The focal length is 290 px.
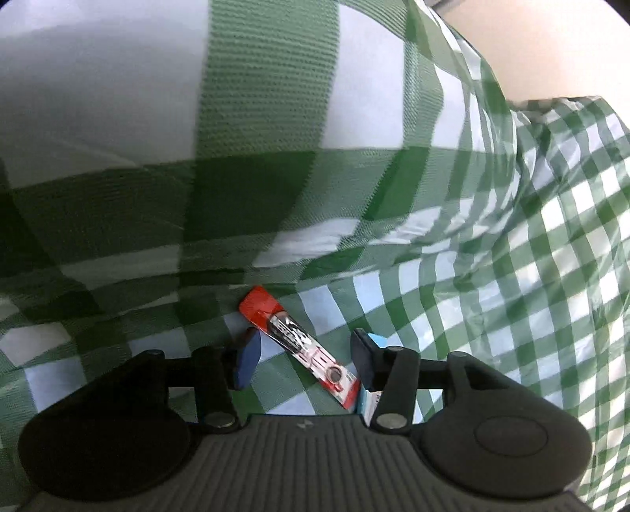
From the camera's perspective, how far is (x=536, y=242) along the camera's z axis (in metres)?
0.272

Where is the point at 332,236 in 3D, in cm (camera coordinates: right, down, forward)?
(0.9, -0.9, 10.0)

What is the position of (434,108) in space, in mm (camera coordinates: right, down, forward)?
(46, -56, 88)

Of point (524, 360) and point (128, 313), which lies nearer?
point (128, 313)

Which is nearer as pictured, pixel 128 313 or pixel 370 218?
pixel 370 218

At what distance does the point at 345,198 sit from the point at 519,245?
12.43 inches

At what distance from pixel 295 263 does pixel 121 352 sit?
0.097m

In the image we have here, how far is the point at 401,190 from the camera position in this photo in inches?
3.86

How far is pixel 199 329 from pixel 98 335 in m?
0.057

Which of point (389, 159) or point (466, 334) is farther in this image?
point (466, 334)

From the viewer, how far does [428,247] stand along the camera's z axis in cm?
23.8

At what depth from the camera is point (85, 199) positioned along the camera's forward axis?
39 mm

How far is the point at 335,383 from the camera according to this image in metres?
0.186

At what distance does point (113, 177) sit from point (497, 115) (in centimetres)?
25.2

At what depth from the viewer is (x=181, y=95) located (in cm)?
3.6

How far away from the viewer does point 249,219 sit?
6.9 centimetres

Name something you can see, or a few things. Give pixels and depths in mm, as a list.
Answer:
- red snack stick (301, 347): 178 mm

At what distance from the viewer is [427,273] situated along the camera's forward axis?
29.6 centimetres
